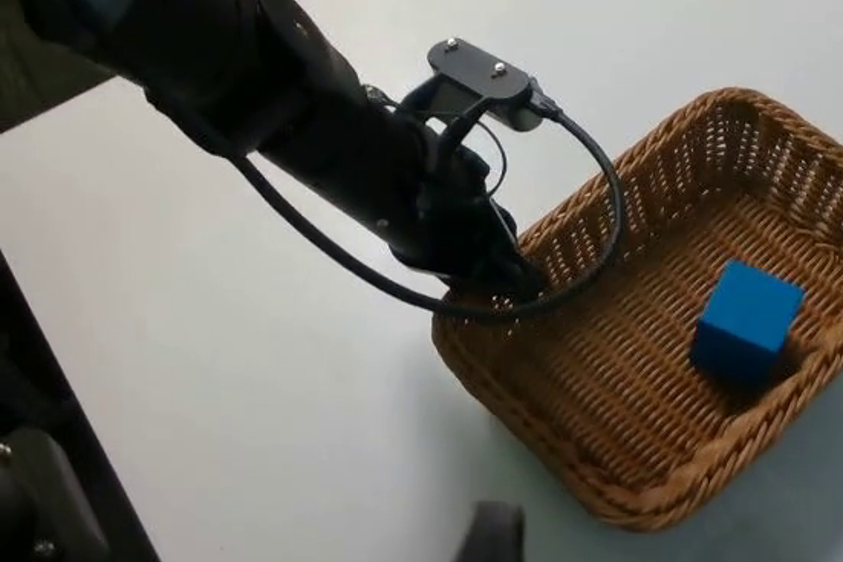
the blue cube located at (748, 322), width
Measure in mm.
Maybe 51 millimetres.
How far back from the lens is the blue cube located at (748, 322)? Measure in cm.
That's 55.9 centimetres.
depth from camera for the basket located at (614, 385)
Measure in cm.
I'd say 60.5 centimetres.
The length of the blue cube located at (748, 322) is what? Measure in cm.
Roughly 7.4 centimetres at its longest.
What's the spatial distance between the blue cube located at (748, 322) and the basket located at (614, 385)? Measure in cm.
I'd say 9.6 centimetres.
